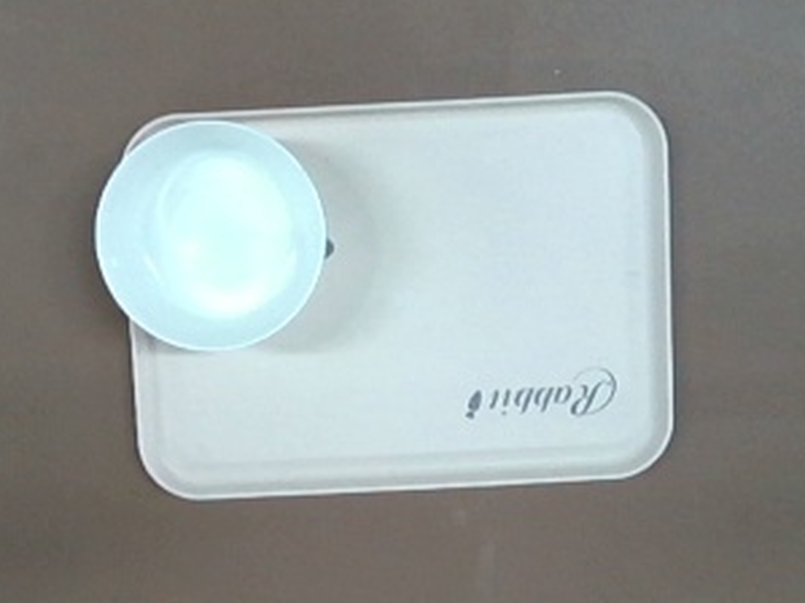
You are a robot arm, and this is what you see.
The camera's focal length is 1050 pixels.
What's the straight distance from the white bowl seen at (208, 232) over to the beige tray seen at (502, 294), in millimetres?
That's roughly 170 mm.

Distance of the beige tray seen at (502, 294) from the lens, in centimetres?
59.5 cm or so.

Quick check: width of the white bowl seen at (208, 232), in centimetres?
roughly 12.0 cm

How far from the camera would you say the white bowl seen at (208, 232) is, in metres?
Somewhere near 0.577 m.

